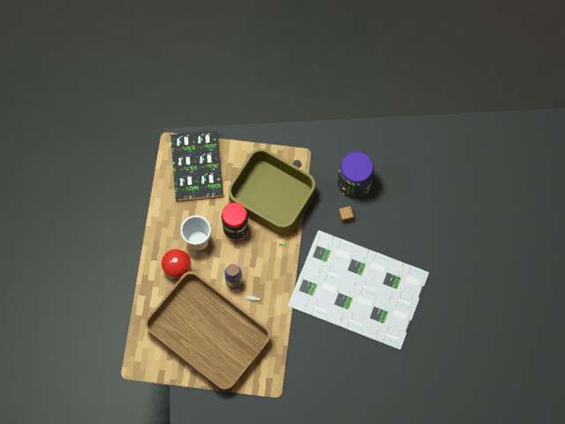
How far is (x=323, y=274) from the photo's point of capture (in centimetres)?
285.7

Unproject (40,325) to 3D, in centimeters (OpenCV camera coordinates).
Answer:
(-75.1, 35.1, 353.5)

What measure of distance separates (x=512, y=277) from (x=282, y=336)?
59.4 centimetres

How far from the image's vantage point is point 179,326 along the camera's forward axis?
2812 millimetres

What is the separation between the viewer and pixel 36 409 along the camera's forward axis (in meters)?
3.455

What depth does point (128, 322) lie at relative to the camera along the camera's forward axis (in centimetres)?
353.9

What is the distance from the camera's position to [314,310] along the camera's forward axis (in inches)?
111.36

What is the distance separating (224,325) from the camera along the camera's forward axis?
2.813 m

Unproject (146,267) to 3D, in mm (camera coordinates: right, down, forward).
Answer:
(-342, 138, 2862)

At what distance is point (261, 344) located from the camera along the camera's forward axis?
2.798 meters

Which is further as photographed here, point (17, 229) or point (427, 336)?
point (17, 229)

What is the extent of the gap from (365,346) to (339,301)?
0.421 feet

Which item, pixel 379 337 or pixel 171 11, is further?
pixel 171 11

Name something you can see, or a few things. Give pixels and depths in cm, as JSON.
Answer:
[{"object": "jar", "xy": [355, 175], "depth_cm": 281.1}, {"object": "bottle", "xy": [233, 276], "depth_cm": 275.9}]

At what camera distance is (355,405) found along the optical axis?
275.9 cm

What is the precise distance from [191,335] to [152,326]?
0.324ft

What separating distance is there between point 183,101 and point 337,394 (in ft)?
4.492

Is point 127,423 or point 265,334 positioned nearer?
point 265,334
